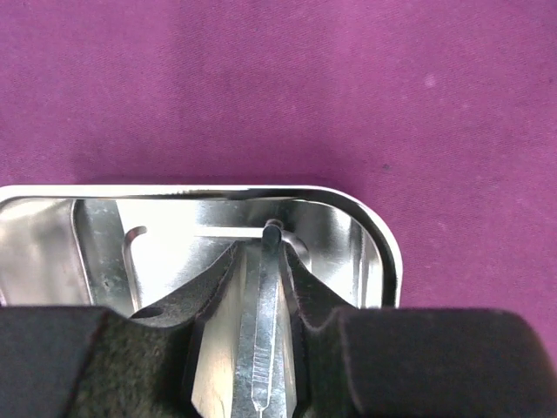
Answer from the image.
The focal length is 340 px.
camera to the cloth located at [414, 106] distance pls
0.128 m

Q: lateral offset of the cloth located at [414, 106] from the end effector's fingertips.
Right 0.059 m

